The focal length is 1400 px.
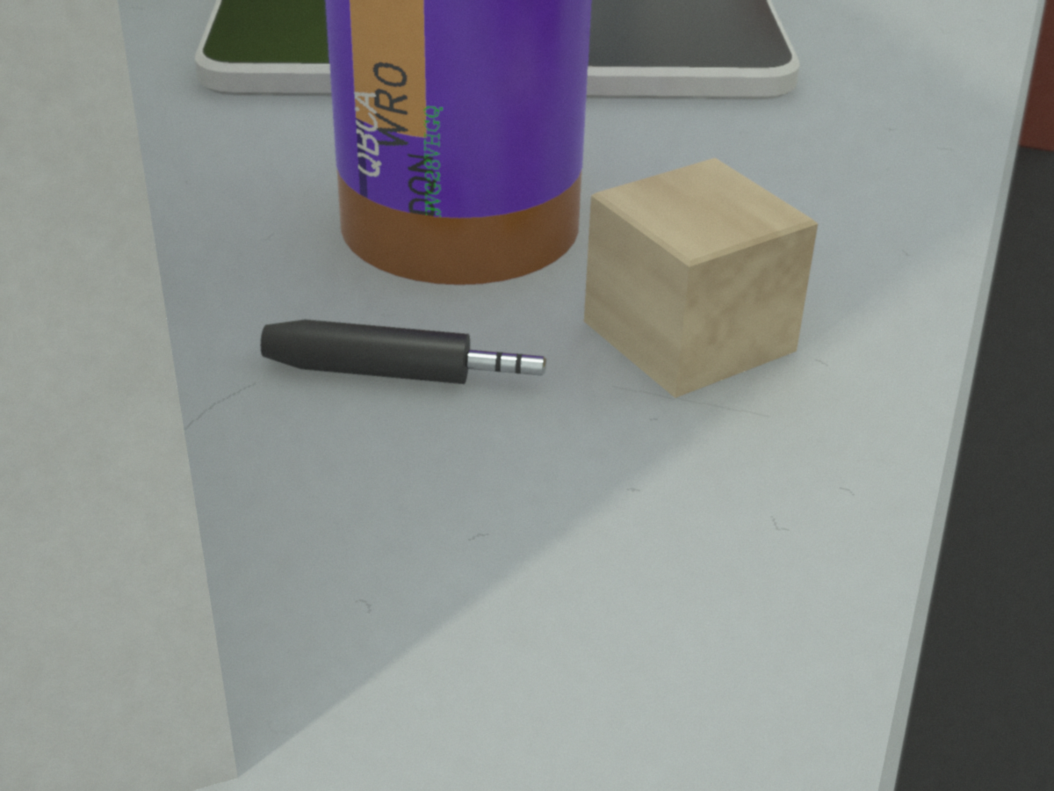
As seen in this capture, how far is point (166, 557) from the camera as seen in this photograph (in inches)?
5.99

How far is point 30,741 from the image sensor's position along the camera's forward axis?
160 mm

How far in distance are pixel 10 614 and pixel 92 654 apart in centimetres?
1.1

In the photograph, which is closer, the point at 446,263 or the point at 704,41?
the point at 446,263

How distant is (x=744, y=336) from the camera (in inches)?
9.62

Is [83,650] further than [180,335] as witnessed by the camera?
No

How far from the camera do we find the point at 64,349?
13.3 centimetres

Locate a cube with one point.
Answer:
(696,274)

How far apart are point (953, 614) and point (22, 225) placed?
3.518 feet

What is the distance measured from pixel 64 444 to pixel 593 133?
0.685 ft

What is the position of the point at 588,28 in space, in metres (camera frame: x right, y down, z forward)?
(0.011, -0.069, 0.261)

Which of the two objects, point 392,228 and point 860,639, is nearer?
point 860,639

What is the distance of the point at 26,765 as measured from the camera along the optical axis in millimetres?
162

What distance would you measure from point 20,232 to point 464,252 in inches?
5.80

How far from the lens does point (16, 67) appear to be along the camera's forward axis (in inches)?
4.59

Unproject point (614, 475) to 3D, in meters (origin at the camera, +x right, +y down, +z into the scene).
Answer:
(0.014, 0.013, 0.227)

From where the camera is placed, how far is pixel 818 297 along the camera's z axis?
0.891 ft

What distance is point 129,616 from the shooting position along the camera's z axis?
155 millimetres
